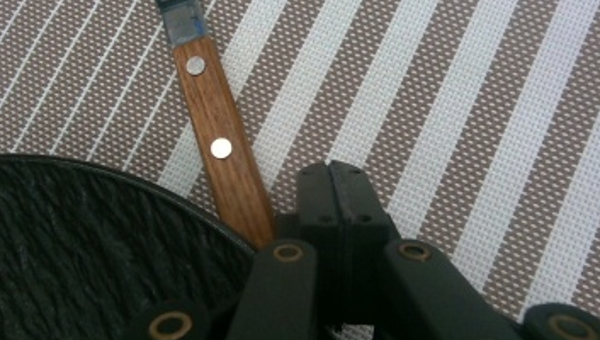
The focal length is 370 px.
**Question:** For this image, determine the depth of the surface at (378, 58). (in inches) Answer in a sentence.
**Answer:** From where the picture was taken, the surface at (378, 58) is about 4.6 inches away.

**Question:** I'm checking: the surface at (298, 182) further than 1.5 inches from the camera?
**Answer:** Yes.

**Question:** In this picture, how far from the camera is the surface at (556, 203)? (in inches) Answer in a sentence.
**Answer:** The surface at (556, 203) is at a depth of 4.3 inches.

**Question:** What's the camera depth reading for the surface at (114, 29)? (in inches) Answer in a sentence.
**Answer:** Relative to the camera, the surface at (114, 29) sits at a depth of 4.9 inches.

**Question:** So how far away from us is the surface at (128, 41) in this picture? (in inches) Answer in a sentence.
**Answer:** From the viewpoint of this photo, the surface at (128, 41) is 4.9 inches away.

**Question:** Looking at this photo, what's the depth of the surface at (233, 82)? (in inches) Answer in a sentence.
**Answer:** The depth of the surface at (233, 82) is 4.7 inches.

